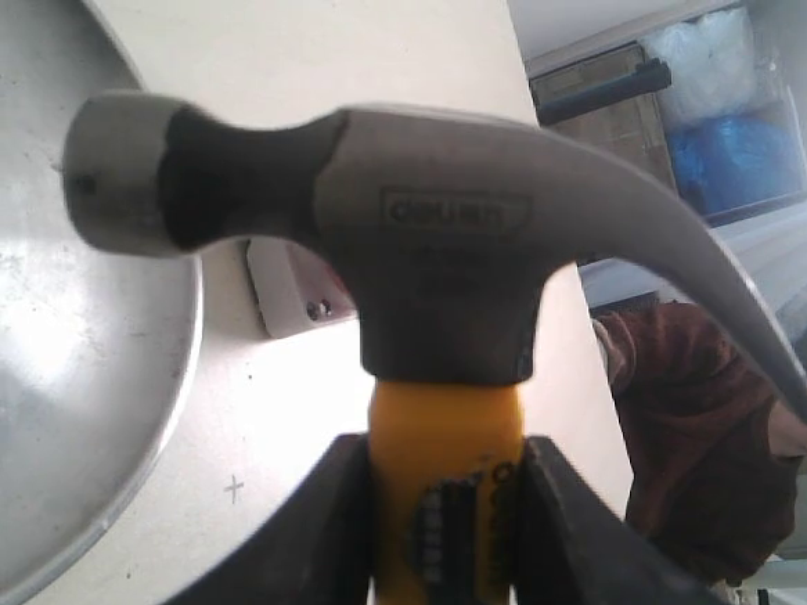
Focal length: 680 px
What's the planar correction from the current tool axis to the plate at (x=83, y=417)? 4.0 inches to the left; 1.0 inches down
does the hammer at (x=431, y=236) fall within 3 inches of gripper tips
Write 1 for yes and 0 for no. 1
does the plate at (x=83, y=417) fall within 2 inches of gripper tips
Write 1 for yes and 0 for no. 0
